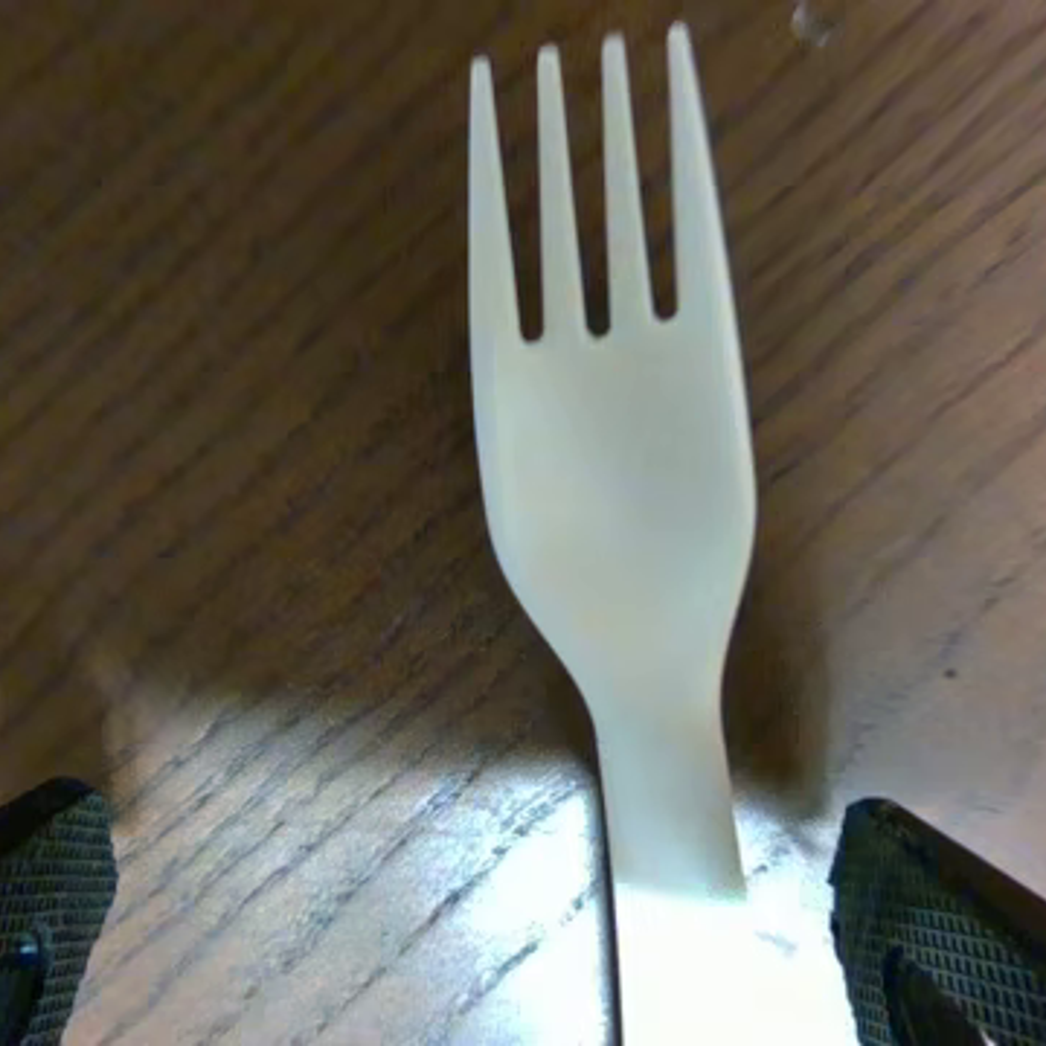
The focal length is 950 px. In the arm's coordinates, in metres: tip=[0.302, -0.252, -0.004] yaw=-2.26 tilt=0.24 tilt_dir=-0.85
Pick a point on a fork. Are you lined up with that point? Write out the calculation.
Fork: pixel (611, 422)
Where the gripper would land: (461, 829)
Gap right in the image ≈ 0.014 m
Gap up in the image ≈ 0.044 m
Image right, in the arm's axes = (cos(yaw), sin(yaw)) = (cos(-2.26), sin(-2.26)) = (-0.636, -0.772)
Image up, in the arm's axes = (-sin(yaw), cos(yaw)) = (0.772, -0.636)
Move = gap right × image right + gap up × image up = 0.014 × (-0.636, -0.772) + 0.044 × (0.772, -0.636) = (0.025, -0.039) m
Goal = tip + move = (0.302, -0.252) + (0.025, -0.039) = (0.327, -0.291) m
Length of the move = √(0.025² + (-0.039)²) = 0.046 m
Lined up (within 0.02 m)? 0.046 ≥ 0.02, so no
